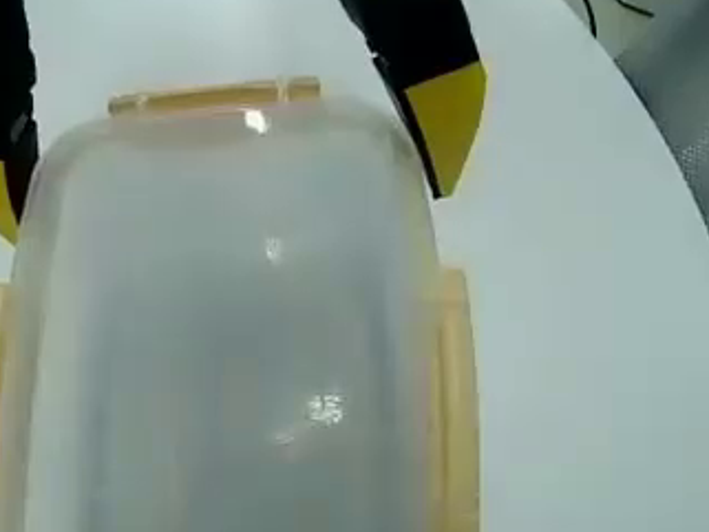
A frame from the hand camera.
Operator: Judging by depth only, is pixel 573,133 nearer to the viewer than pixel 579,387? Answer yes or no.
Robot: no
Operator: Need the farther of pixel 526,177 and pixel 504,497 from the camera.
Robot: pixel 526,177
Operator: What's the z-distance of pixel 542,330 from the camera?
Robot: approx. 181 mm
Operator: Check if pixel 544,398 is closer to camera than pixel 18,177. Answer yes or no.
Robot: no
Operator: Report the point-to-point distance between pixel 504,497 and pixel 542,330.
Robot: approx. 67 mm
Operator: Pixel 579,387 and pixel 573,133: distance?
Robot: approx. 135 mm
